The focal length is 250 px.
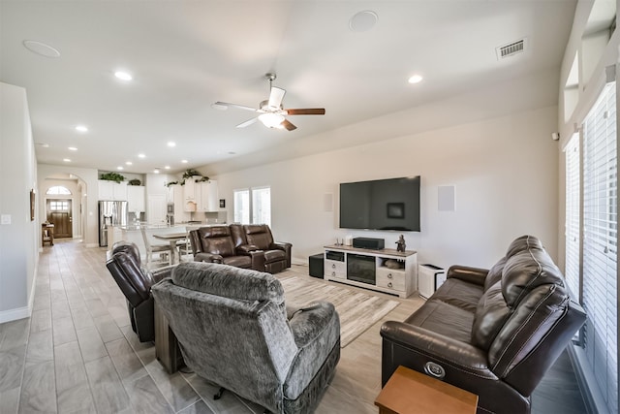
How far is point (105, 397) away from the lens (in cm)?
179

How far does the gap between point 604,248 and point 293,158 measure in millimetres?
5387

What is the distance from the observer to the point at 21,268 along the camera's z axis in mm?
3137

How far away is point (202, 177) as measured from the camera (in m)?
8.93

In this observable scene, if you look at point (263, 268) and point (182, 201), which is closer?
point (263, 268)

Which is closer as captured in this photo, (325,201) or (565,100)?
(565,100)

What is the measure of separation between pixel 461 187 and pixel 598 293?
7.84 ft

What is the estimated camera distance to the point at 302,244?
239 inches

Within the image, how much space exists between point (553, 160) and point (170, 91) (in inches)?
196

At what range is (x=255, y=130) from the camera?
4898 mm

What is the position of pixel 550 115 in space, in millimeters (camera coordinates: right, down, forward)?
(3044, -1151, 3178)

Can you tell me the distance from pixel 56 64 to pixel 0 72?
0.78 m

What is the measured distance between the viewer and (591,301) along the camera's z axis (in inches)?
69.7

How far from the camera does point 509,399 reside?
1.21 metres

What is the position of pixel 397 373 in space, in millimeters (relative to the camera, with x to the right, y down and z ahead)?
(459, 873, 1316)

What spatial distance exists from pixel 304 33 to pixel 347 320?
3.03 metres

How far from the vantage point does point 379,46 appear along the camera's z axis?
7.66 feet

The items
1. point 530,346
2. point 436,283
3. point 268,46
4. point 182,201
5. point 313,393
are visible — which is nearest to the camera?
point 530,346

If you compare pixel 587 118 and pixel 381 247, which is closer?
pixel 587 118

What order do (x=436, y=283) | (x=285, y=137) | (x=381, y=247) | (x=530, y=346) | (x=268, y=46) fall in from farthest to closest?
(x=285, y=137) > (x=381, y=247) > (x=436, y=283) > (x=268, y=46) > (x=530, y=346)

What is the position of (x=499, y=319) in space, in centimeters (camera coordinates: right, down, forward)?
(101, 60, 134)

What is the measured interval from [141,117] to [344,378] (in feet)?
15.5

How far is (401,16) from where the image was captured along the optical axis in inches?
78.3
